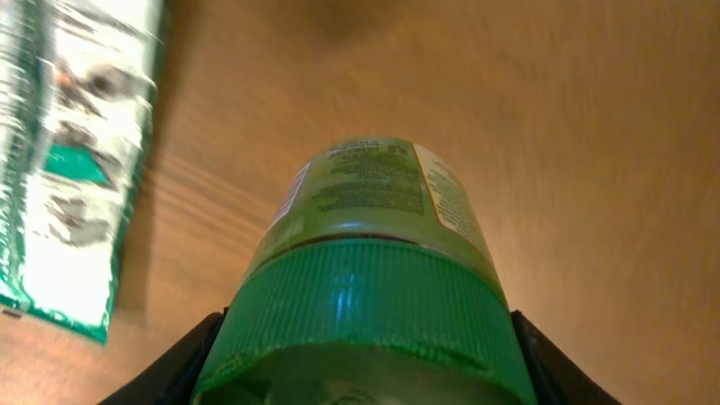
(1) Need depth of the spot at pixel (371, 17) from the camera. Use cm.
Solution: Its depth is about 22.9 cm.
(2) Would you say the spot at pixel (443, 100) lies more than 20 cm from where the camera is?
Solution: yes
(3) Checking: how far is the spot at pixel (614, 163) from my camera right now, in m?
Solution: About 0.243 m.
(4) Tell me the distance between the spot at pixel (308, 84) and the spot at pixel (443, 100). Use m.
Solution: ~0.089 m
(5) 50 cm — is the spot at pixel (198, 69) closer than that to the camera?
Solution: yes
